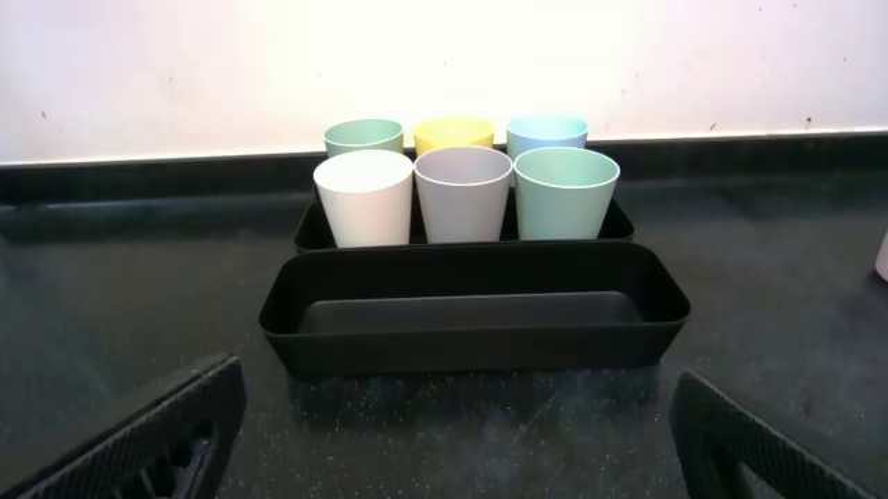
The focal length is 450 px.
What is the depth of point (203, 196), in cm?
55.6
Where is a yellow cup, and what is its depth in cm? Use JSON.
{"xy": [473, 126], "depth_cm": 49.7}
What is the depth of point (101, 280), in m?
0.408
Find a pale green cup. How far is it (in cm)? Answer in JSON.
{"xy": [569, 175], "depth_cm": 40.1}
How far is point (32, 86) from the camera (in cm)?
50.8
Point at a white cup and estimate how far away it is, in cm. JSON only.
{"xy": [365, 178], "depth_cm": 39.5}
